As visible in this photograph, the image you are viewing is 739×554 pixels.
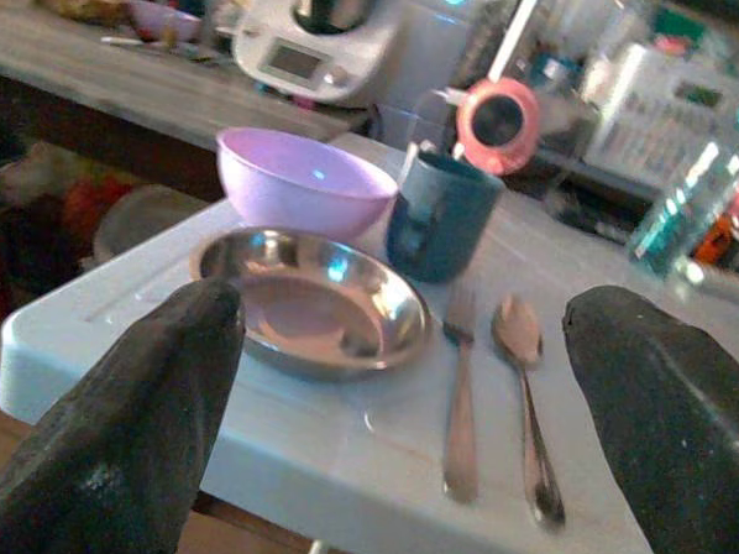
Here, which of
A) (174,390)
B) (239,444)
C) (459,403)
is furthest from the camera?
(459,403)

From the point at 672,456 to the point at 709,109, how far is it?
34.55 inches

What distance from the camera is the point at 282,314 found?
0.964 ft

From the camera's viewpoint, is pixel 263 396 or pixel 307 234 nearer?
pixel 263 396

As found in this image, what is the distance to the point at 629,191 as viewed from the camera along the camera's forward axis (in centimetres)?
81.9

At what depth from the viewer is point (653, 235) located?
2.141 ft

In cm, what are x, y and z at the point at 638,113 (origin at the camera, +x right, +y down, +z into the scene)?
(41.4, -25.3, 77.4)

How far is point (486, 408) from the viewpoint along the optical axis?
0.284m

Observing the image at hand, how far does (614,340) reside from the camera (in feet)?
0.273

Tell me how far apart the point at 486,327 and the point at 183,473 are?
1.062 feet

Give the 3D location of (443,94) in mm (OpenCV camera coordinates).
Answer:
(133, -331, 909)

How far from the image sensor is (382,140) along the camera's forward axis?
1.141 metres

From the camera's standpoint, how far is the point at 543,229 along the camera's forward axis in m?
0.696

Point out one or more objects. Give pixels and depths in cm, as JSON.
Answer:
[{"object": "fork", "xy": [462, 395], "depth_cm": 28.6}]

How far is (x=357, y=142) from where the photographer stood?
2.632ft

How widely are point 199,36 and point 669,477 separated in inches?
46.52

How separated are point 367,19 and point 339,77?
13.2cm

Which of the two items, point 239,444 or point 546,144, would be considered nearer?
point 239,444
